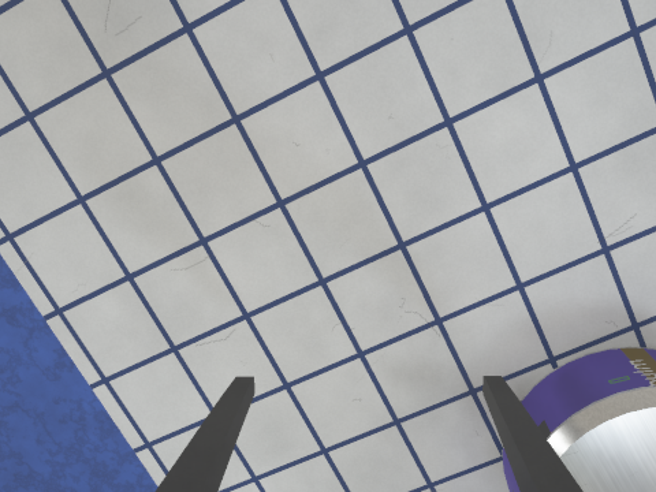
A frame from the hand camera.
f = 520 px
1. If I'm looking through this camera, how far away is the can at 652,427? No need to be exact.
149mm.
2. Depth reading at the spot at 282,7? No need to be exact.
165mm.
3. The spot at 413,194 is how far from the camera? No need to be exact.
175mm.
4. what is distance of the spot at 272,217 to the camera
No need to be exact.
183mm.
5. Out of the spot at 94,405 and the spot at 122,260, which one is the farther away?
The spot at 94,405.
